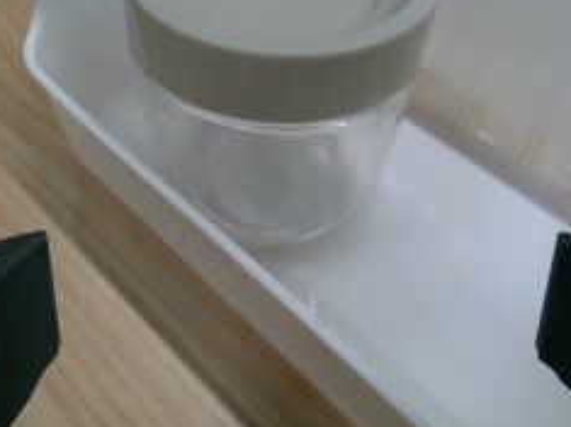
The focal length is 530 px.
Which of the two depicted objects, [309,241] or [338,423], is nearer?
[338,423]

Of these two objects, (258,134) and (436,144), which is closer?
(258,134)

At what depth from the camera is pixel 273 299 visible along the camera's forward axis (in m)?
0.122

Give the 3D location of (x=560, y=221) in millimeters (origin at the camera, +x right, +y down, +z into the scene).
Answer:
(101, 3, 202)

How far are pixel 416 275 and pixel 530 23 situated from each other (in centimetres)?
9.5

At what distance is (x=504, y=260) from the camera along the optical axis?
0.624 ft

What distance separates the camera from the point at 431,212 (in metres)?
0.200

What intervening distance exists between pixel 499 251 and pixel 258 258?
0.086 meters

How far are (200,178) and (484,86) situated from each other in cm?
12.1

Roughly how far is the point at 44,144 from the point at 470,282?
0.168 m

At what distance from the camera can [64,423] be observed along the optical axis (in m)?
0.145

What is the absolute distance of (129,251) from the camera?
0.180 meters

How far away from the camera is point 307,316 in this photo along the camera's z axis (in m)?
0.115

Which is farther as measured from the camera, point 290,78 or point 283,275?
point 283,275

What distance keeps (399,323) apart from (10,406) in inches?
4.96

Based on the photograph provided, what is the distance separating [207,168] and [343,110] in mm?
43

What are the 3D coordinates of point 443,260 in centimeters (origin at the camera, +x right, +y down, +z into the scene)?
(5.5, 1.7, 18.8)

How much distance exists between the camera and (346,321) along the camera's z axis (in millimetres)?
171

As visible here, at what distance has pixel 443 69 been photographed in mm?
215

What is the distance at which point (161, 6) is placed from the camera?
0.115 meters

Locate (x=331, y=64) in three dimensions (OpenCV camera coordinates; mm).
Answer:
(9, -31, 111)

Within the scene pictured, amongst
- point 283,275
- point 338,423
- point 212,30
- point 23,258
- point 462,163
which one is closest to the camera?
point 23,258

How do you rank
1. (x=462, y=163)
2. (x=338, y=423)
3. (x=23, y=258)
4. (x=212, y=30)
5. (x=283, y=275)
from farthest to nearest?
(x=462, y=163), (x=283, y=275), (x=338, y=423), (x=212, y=30), (x=23, y=258)
